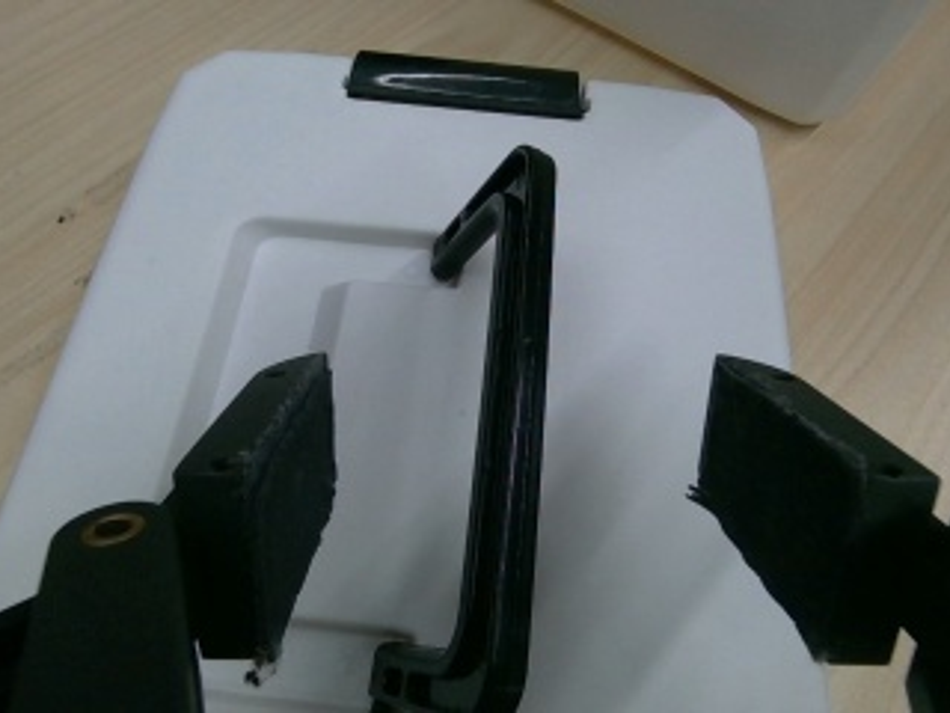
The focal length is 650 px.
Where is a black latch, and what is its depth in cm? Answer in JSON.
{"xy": [467, 78], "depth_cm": 18.7}
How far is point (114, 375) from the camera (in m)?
0.15
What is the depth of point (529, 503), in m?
0.08
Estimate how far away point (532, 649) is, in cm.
13.3
